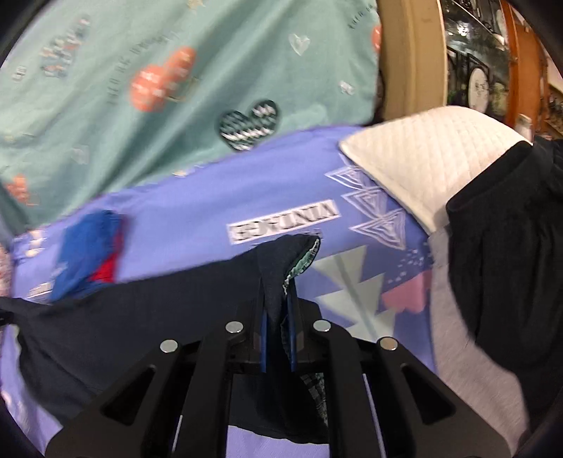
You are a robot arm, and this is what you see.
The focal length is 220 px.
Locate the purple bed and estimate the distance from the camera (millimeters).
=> (197, 211), 352 millimetres
